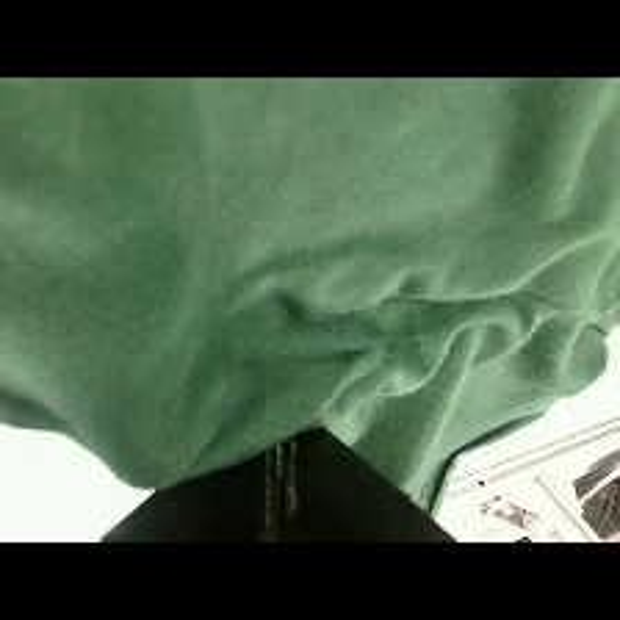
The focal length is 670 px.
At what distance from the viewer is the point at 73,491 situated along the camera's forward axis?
0.158 m

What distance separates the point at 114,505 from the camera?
0.171m

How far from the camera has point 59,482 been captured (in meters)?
0.152

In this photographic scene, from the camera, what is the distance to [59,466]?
0.147 metres

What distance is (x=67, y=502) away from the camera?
0.160m

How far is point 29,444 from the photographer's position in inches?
5.37

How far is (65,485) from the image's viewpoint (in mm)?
154

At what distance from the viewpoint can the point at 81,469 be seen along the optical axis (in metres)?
0.152
